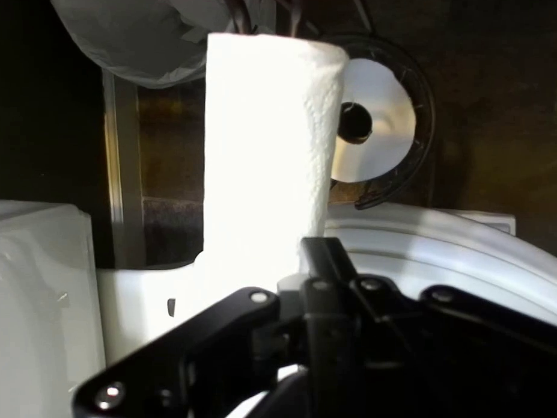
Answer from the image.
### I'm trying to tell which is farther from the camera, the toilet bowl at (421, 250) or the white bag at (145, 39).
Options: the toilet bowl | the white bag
the white bag

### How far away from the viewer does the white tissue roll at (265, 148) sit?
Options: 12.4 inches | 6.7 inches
6.7 inches

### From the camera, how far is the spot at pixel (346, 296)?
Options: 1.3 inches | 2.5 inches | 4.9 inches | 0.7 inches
4.9 inches

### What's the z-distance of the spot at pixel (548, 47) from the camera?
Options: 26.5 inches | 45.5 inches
26.5 inches

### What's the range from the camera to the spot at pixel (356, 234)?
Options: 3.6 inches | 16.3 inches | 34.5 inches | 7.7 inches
16.3 inches

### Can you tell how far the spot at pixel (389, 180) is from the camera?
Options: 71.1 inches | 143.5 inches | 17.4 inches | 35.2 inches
17.4 inches

